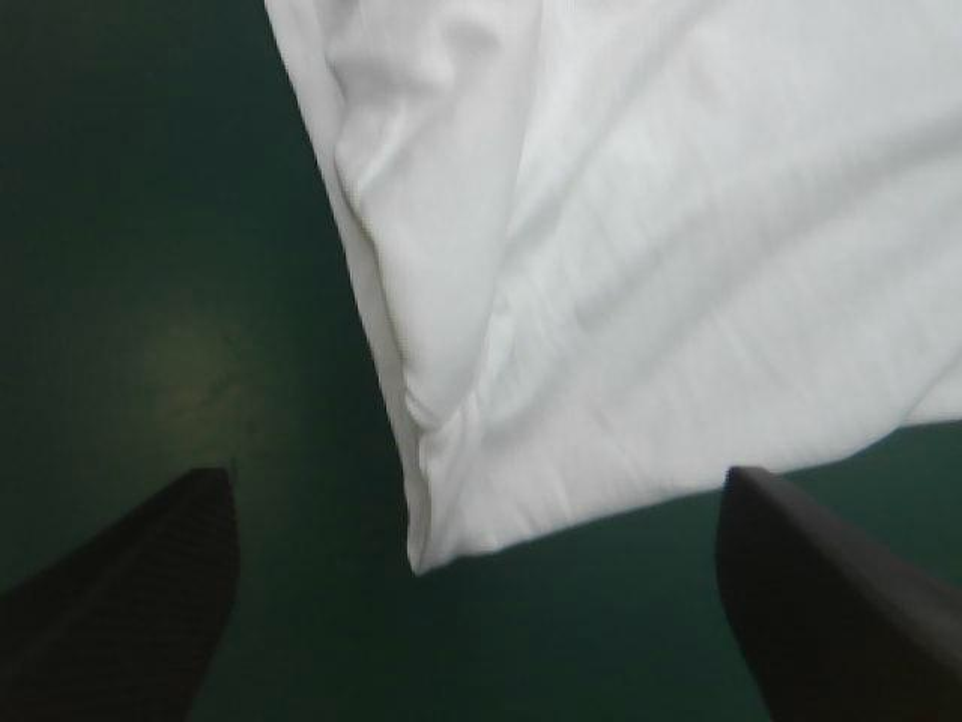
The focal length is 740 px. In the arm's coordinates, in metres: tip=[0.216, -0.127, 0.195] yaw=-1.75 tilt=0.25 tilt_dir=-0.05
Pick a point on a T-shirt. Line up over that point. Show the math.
T-shirt: pixel (647, 271)
Where the gripper would land: (492, 391)
Offset right in the picture ≈ 0.048 m
Offset up in the picture ≈ 0.034 m
Picture right, in the arm's axes = (cos(yaw), sin(yaw)) = (cos(-1.75), sin(-1.75)) = (-0.178, -0.984)
Picture up, in the arm's axes = (-sin(yaw), cos(yaw)) = (0.984, -0.178)
Move = offset right × picture right + offset up × picture up = 0.048 × (-0.178, -0.984) + 0.034 × (0.984, -0.178) = (0.025, -0.053) m
Goal = tip + move = (0.216, -0.127) + (0.025, -0.053) = (0.241, -0.180) m
Distance to move = √(0.025² + (-0.053)²) = 0.059 m
Lined up to begin with (within 0.02 m)? 0.059 ≥ 0.02, so no
